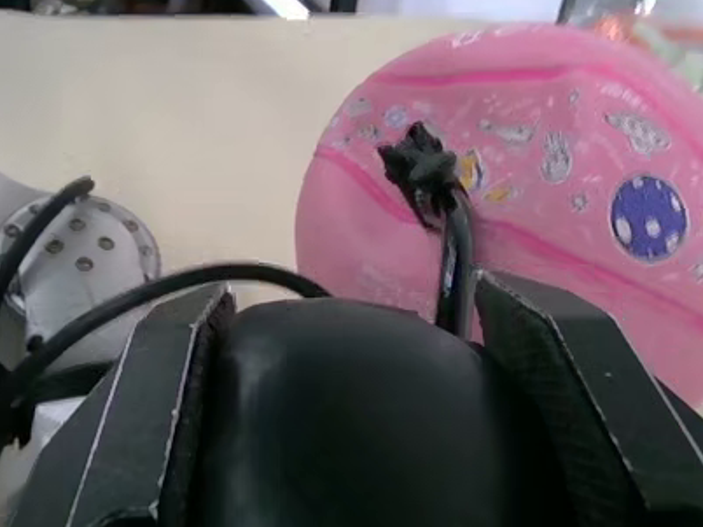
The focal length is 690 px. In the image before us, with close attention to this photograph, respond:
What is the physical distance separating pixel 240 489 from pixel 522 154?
0.16 meters

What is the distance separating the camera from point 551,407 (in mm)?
72

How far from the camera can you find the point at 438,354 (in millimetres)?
78

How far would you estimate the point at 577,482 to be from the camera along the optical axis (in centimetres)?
6.7

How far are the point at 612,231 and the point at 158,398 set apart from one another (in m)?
0.17

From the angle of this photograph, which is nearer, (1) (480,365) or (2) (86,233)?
(1) (480,365)

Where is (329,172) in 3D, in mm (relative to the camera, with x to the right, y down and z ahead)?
(-9, -34, 256)

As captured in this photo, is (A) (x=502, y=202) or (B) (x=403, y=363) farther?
(A) (x=502, y=202)

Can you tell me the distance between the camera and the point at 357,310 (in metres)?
0.09

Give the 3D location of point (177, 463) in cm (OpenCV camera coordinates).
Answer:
(-1.6, 1.9, 6.2)

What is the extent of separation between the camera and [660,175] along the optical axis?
0.681 ft

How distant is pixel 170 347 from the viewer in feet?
0.24

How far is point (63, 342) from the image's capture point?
7.42 inches

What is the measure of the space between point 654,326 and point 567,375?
15.8cm

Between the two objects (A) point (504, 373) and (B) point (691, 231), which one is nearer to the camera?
(A) point (504, 373)

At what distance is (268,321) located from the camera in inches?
3.18

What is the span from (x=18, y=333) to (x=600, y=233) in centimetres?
18.4
